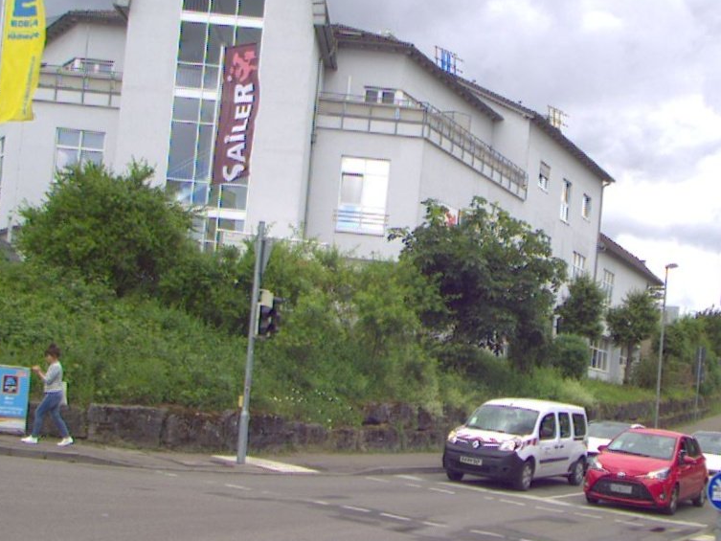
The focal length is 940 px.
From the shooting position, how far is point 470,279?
1193 inches

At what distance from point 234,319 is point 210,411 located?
11.3 ft

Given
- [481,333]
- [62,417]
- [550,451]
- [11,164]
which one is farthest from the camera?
[11,164]

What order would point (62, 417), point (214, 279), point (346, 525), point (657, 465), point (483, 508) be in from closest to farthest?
point (346, 525)
point (483, 508)
point (62, 417)
point (657, 465)
point (214, 279)

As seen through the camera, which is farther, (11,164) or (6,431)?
(11,164)

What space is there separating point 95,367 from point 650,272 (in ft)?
184

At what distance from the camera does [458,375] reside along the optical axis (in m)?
29.5

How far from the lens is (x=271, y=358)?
862 inches

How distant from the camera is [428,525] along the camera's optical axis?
1223 cm

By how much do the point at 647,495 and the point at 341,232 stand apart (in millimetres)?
23051

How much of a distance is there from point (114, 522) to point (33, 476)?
11.9 feet

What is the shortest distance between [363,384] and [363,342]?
1.57 meters

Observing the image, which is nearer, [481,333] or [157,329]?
[157,329]

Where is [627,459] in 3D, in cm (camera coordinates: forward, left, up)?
(1734, -506, -340)

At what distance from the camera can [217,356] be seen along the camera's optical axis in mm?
20776

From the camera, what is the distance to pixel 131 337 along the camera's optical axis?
1889 centimetres

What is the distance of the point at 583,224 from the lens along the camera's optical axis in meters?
54.9

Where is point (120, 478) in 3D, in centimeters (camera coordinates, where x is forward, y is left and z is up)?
(1333, 338, -283)

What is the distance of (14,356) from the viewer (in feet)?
58.1

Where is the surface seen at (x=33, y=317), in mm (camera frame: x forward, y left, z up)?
(19281, 6467, -937)

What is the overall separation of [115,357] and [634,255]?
181 ft

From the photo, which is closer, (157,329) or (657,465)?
(657,465)

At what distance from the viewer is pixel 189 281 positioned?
2242cm
